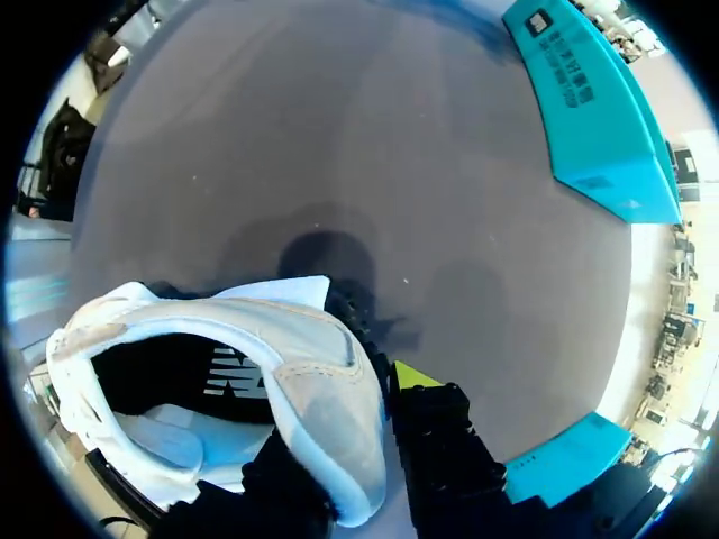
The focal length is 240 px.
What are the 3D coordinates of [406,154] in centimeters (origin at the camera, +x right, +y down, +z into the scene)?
(2.5, -9.8, 17.1)

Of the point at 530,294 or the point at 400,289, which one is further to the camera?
the point at 530,294

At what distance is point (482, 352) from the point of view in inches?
7.87

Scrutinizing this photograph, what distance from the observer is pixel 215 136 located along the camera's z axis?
142 millimetres

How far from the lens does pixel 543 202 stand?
0.198 meters

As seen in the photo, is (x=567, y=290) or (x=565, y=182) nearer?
(x=565, y=182)

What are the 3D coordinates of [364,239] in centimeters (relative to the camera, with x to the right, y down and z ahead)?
(-0.8, -2.7, 17.2)

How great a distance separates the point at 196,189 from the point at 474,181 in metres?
0.239

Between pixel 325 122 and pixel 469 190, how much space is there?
0.434 feet

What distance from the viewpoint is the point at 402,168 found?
172mm

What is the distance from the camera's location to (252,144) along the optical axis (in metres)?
0.150

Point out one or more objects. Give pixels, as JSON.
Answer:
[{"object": "white heel collar", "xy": [320, 383]}]

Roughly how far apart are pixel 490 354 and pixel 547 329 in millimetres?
89

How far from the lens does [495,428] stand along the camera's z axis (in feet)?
0.718

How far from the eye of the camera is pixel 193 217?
0.482 feet

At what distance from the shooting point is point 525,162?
0.191m

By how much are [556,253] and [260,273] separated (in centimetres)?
29.3
